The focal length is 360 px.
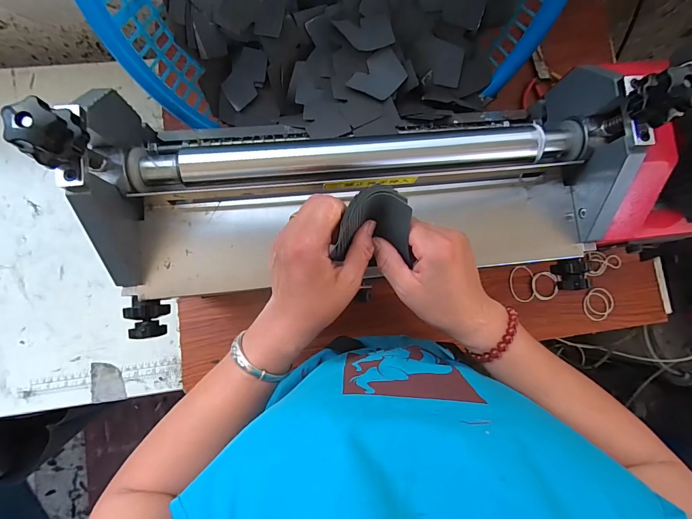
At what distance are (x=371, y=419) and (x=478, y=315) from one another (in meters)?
0.139

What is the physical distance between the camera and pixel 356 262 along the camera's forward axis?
304mm

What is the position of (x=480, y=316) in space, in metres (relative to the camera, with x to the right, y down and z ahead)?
(0.112, 0.048, 0.301)

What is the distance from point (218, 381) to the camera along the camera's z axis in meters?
0.324

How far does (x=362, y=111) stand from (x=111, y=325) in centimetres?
49.1

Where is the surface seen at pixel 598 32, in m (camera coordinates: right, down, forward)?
(0.439, -0.395, 0.630)

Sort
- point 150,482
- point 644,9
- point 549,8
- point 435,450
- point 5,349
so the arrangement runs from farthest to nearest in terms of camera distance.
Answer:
point 644,9 → point 5,349 → point 549,8 → point 150,482 → point 435,450

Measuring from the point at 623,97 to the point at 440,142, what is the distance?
17.7 centimetres

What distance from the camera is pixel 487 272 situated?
63.4cm

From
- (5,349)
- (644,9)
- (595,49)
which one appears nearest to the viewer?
(5,349)

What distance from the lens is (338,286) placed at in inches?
11.70

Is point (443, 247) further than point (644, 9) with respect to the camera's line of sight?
No

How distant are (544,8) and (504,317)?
1.291 feet

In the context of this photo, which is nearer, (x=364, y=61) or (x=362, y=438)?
(x=362, y=438)

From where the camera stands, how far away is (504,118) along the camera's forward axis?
492mm

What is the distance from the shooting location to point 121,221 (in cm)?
35.9

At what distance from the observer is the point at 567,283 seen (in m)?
0.450

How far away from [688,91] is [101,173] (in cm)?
52.6

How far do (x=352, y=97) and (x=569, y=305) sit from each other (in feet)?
1.641

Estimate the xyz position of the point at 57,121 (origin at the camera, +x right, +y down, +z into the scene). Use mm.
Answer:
(-211, -100, 264)

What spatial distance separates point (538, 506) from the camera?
0.172m

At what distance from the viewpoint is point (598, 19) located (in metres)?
0.630

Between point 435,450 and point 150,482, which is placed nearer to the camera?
point 435,450
